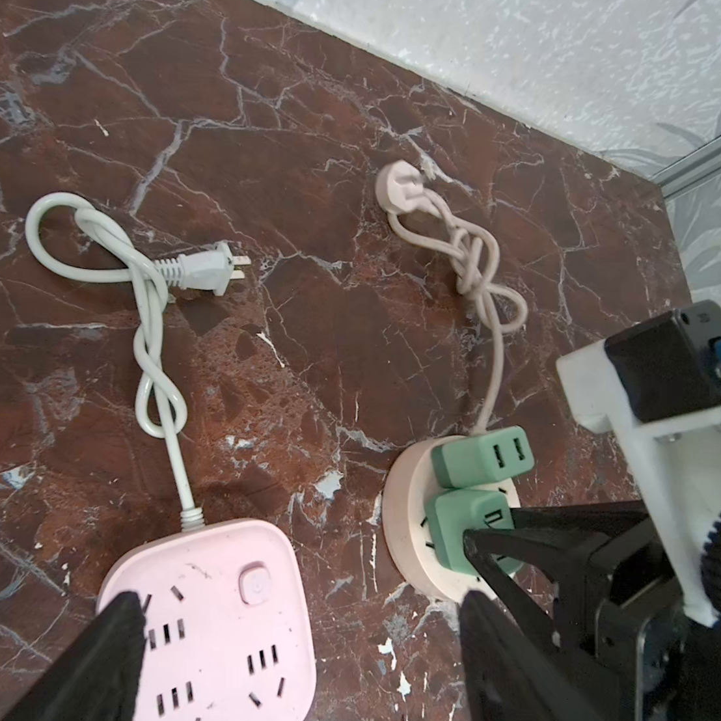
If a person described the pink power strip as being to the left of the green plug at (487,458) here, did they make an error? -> no
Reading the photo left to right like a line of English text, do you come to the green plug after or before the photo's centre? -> after
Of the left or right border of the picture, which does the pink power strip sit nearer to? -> left
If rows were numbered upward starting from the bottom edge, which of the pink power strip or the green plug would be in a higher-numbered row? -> the green plug
